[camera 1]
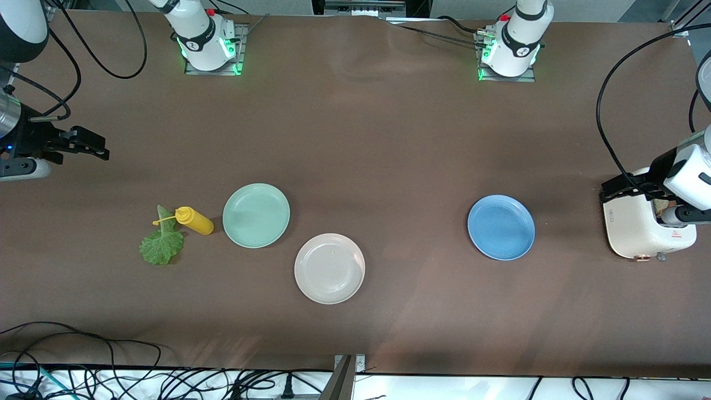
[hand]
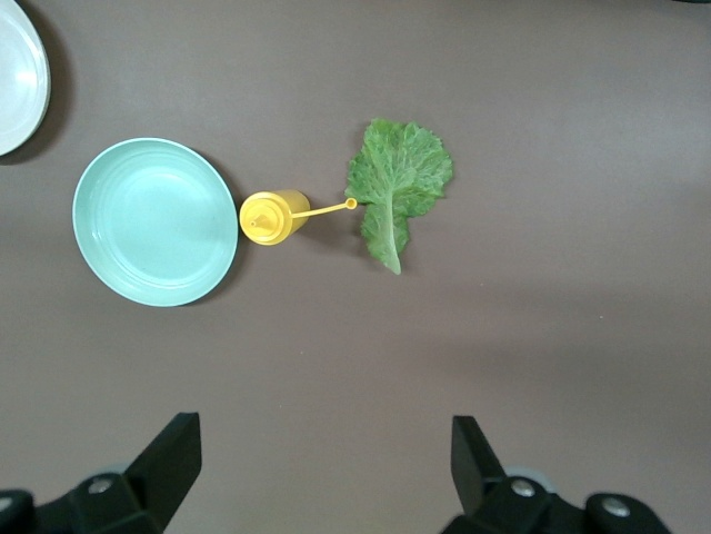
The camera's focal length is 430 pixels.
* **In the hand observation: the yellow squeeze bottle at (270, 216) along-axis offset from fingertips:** 218 mm
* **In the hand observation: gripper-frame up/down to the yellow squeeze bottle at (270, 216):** Up: 80 mm
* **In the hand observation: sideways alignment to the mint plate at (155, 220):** Left: 234 mm
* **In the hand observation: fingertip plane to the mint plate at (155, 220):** 372 mm
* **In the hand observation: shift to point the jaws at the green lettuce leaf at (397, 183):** Right: 59 mm / up: 118 mm
